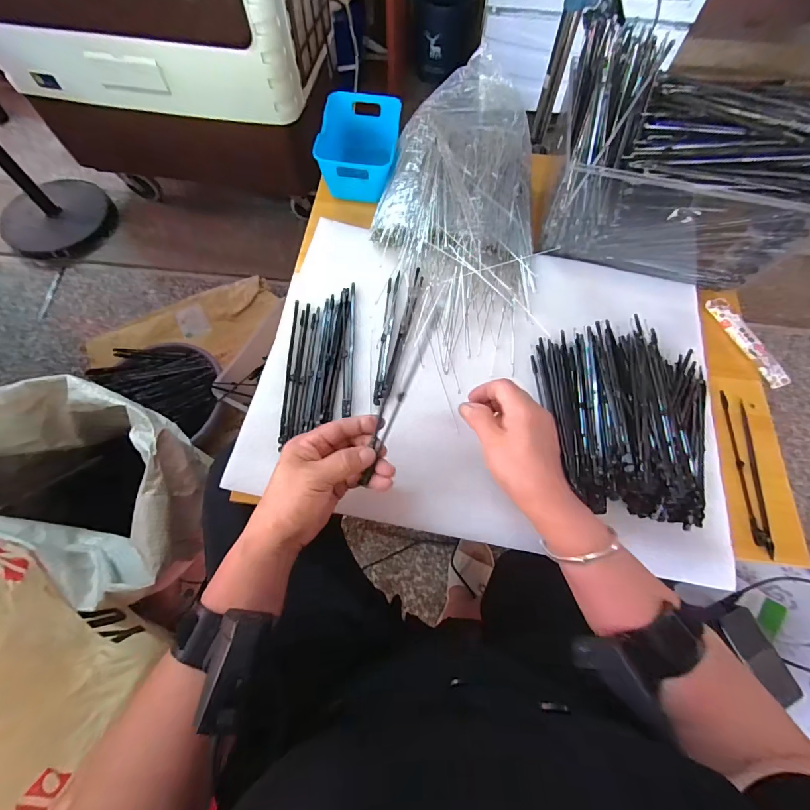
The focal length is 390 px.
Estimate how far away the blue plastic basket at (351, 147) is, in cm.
55.7
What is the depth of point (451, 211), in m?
0.445
